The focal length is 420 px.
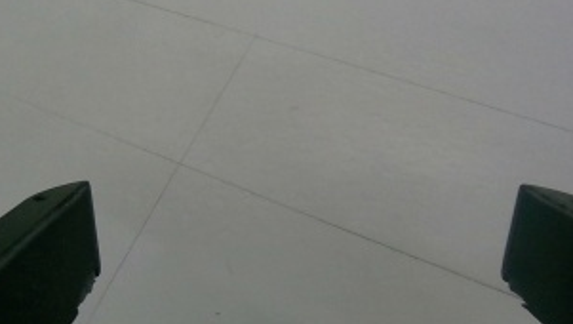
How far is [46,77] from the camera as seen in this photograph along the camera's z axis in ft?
0.78

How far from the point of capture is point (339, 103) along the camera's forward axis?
22.8 centimetres

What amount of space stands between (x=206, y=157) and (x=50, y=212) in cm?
14.1

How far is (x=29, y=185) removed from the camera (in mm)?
206

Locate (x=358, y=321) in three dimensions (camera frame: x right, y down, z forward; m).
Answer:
(0.031, 0.069, 0.178)

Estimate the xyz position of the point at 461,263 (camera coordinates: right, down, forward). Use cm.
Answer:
(7.8, 4.6, 19.0)

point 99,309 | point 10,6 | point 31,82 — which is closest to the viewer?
point 99,309

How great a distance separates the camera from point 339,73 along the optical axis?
0.24m

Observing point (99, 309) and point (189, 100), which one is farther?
point (189, 100)

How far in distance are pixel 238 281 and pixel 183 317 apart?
0.03 meters

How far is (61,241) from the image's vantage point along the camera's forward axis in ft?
0.24

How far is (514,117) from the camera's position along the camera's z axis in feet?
0.74

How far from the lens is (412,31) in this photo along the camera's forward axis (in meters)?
0.25

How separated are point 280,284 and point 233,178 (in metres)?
0.06

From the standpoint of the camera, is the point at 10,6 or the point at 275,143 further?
the point at 10,6

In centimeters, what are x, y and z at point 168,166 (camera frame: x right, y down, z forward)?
(-6.1, 0.3, 21.1)

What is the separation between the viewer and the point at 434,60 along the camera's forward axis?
0.24m

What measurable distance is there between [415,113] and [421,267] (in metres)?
0.08

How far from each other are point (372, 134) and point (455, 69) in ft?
0.21

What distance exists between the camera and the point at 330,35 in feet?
0.82

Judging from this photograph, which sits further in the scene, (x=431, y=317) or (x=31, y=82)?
(x=31, y=82)

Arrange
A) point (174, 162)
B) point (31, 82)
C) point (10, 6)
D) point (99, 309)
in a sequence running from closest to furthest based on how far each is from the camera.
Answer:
point (99, 309) < point (174, 162) < point (31, 82) < point (10, 6)

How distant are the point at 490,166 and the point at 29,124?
246mm
